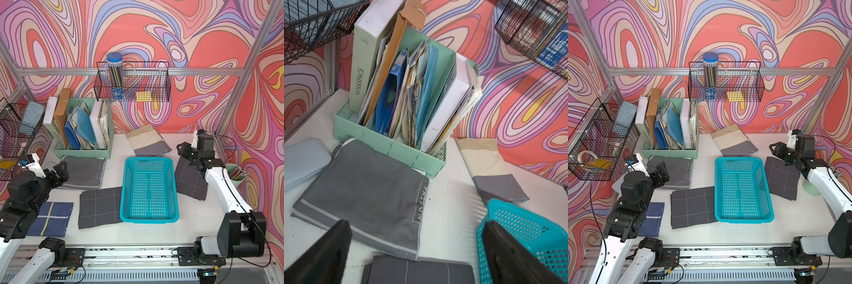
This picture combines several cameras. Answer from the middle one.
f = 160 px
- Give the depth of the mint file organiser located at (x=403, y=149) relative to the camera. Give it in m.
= 0.441
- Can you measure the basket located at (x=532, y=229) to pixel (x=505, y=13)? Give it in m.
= 0.565
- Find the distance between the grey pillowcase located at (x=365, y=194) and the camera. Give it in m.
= 0.392
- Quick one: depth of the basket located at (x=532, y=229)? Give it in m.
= 0.474
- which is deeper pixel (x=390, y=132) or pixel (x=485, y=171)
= pixel (x=485, y=171)
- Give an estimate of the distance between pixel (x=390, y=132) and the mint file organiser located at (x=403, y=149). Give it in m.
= 0.075
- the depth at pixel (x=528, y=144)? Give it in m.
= 0.723
